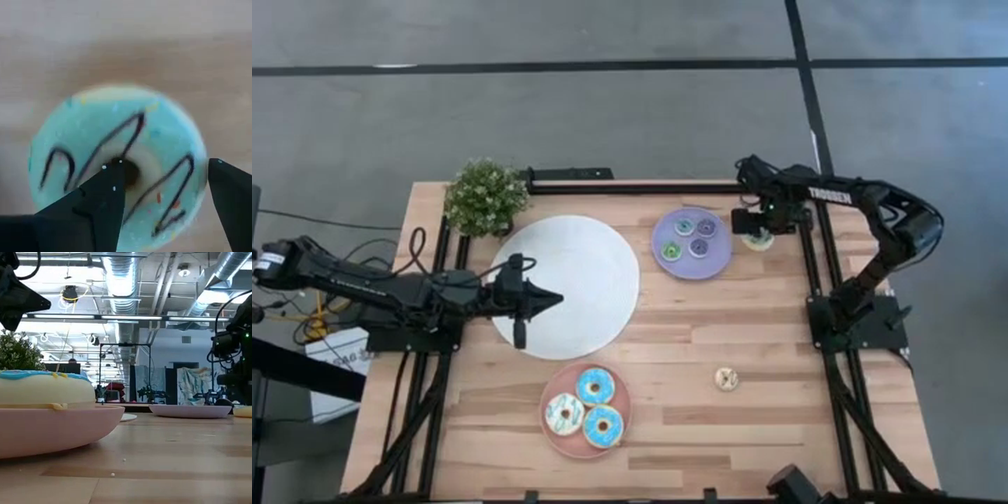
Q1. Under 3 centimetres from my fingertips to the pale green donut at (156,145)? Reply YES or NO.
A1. YES

